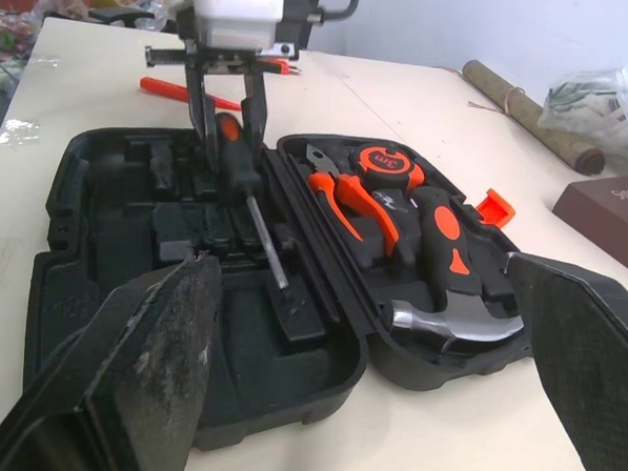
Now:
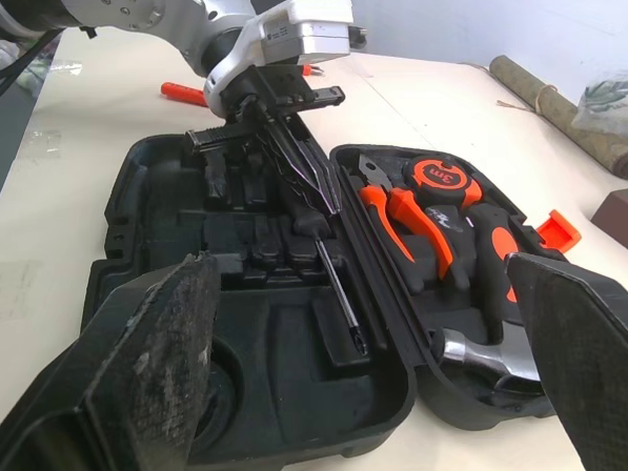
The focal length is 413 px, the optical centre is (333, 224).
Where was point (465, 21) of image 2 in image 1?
[440, 26]
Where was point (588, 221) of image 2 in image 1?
[549, 211]
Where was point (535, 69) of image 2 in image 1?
[506, 73]
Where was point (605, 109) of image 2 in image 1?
[567, 110]
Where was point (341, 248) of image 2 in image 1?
[291, 231]
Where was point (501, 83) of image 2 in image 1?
[473, 86]
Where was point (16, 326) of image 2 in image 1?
out of view
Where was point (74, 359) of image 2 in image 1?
on the gripper
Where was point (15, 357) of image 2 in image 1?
out of view
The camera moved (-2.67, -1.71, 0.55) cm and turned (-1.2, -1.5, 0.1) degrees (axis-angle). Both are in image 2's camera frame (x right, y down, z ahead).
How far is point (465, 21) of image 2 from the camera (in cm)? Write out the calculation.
Match in image 1: (440, 26)
Lens distortion: small
Without the rotation = (440, 26) rotated by (1.2, 1.5, -0.1) degrees = (452, 14)
Parallax in x = 452 - 465 = -13 px
Pixels from centre = 452 - 333 = 119 px
Depth = (focal length * move right - pixels from centre * move ahead) / parallax = (413 * (-2.67) - 119 * 0.55) / (-13) = (-1102.71 - 65.45) / (-13) = -1168.16 / (-13) = 89.9 cm
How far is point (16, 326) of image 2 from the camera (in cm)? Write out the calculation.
Match in image 1: out of view, so can't triangulate
Depth by eye ≈ 20.5 cm
